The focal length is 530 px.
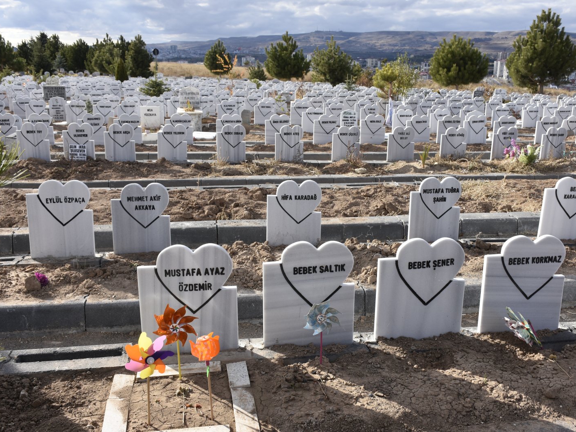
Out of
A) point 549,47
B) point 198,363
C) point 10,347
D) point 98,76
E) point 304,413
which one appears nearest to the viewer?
point 304,413

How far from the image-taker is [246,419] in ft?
10.1

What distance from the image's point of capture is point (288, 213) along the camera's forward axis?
631cm

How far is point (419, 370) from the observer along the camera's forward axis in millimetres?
3624

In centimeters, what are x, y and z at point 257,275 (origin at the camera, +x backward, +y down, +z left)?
(-551, 62, 32)

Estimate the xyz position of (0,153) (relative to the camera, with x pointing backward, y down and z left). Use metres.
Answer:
(-2.35, -0.28, 1.26)

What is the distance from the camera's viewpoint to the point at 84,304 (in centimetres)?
488

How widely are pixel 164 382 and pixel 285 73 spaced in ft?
111

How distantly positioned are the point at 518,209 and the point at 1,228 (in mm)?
7285

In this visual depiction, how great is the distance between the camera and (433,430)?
304 cm

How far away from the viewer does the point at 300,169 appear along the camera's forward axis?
1076cm

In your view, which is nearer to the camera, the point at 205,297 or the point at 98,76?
the point at 205,297

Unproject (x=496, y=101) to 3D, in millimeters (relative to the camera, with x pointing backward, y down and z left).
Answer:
(-22725, -4974, -9104)

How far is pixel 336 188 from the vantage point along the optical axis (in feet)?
30.6

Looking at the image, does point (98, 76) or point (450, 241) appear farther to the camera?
point (98, 76)

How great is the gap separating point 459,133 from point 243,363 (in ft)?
31.9

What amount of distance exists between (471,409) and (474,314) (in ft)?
7.46

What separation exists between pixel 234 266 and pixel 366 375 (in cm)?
253

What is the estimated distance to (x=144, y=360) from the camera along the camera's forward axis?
3.05 m

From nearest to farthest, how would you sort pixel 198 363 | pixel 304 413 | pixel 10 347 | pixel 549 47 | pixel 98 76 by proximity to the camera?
1. pixel 304 413
2. pixel 198 363
3. pixel 10 347
4. pixel 549 47
5. pixel 98 76

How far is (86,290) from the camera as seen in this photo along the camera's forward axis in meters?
5.20

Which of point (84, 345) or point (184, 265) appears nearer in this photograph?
point (184, 265)

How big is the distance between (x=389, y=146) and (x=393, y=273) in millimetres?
8415
